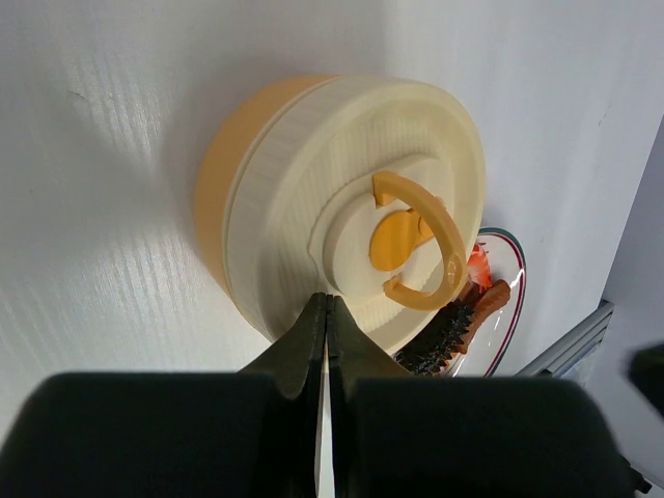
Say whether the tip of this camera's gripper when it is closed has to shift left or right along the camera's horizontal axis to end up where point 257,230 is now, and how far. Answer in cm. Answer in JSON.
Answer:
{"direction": "left", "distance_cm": 2.1}

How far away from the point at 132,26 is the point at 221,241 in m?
0.077

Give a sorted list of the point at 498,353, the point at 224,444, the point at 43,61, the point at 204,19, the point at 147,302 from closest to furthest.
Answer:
the point at 224,444 < the point at 43,61 < the point at 204,19 < the point at 147,302 < the point at 498,353

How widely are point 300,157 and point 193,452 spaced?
0.097 m

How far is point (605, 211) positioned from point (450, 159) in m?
0.417

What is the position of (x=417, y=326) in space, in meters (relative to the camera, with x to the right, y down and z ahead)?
(0.038, 0.033, 0.183)

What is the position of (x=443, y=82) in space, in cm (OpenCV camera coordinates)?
(6.3, -9.8, 23.1)

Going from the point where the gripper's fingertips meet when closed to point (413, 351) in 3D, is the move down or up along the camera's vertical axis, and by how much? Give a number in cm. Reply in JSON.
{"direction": "down", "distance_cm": 5.2}

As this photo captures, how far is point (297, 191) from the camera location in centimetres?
12.1

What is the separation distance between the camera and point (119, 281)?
0.527ft

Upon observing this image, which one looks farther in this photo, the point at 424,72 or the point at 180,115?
the point at 424,72

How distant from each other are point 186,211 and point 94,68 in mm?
59

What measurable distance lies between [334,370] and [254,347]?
146mm

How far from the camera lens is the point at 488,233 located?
28.4 centimetres

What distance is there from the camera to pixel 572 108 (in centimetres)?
33.4

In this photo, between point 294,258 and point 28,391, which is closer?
point 294,258

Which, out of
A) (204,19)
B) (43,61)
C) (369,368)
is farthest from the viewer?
(204,19)

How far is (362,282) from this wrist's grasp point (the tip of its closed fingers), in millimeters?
15

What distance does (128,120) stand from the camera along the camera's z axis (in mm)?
142

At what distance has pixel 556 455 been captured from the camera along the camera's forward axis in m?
0.030

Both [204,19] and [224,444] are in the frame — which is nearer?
[224,444]

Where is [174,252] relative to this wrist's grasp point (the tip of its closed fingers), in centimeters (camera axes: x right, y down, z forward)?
(-6.5, -1.9, 2.1)

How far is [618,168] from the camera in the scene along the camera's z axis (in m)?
0.449

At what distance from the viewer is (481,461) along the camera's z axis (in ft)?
0.096

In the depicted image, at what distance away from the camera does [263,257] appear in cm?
12.2

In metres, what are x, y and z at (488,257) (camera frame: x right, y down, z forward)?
(0.118, 0.004, 0.307)

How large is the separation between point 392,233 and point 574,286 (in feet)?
1.487
